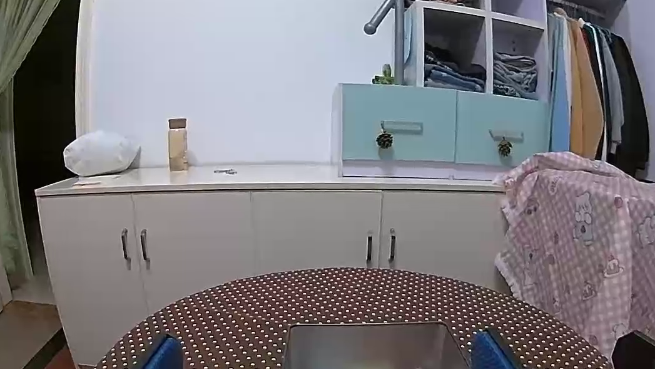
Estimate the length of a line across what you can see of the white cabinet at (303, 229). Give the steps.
Actual size ≈ 35.7 cm
Endpoints: (255, 233), (378, 225)
Size in the image = √((378 − 255)² + (233 − 225)²) = 123 px
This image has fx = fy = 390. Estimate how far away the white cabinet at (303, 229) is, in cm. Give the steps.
Distance = focal length × actual size ÷ size in the image = 390 × 35.7 ÷ 123 = 113.2 cm
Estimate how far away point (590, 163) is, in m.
1.049
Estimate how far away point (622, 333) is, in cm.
67.2
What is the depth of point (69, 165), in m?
1.230
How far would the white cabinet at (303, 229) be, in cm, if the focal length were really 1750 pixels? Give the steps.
Distance = focal length × actual size ÷ size in the image = 1750 × 35.7 ÷ 123 = 507.9 cm
